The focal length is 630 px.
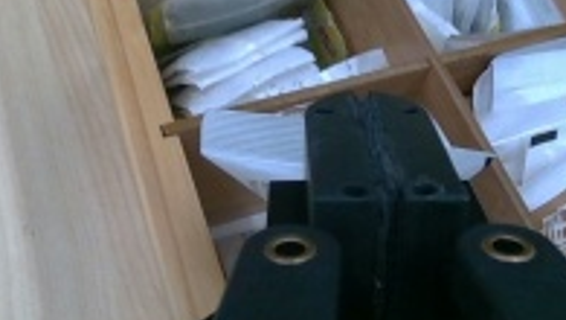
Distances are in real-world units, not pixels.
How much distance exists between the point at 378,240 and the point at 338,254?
0.037ft

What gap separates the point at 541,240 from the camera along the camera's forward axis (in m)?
0.073

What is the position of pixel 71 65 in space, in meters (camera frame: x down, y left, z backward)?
(-0.036, 0.081, -0.242)

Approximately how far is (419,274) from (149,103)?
89 millimetres

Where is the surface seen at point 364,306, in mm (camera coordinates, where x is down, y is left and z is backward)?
(19, -11, -83)

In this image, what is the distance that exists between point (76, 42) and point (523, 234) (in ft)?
0.694

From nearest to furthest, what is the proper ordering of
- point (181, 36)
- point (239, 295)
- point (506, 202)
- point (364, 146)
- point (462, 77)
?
1. point (239, 295)
2. point (364, 146)
3. point (506, 202)
4. point (462, 77)
5. point (181, 36)

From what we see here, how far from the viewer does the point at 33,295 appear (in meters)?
0.202

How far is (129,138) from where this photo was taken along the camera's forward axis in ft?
0.480

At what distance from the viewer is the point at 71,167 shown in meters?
0.222

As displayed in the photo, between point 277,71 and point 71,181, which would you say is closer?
point 277,71

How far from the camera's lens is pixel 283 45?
0.189 meters

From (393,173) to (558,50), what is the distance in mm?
115

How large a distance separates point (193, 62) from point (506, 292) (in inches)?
5.32

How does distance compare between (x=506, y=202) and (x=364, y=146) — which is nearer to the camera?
(x=364, y=146)

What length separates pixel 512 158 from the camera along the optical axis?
0.544 ft

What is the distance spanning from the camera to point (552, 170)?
16.7 centimetres

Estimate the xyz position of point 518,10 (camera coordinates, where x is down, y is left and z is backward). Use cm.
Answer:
(-5.0, -7.9, -20.4)

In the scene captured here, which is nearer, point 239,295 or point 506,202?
point 239,295

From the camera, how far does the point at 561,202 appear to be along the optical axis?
0.543ft

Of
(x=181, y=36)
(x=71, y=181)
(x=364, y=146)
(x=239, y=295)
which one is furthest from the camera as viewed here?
(x=71, y=181)

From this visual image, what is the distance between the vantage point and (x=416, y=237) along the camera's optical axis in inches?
3.12

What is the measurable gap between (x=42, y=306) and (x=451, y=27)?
0.150 metres
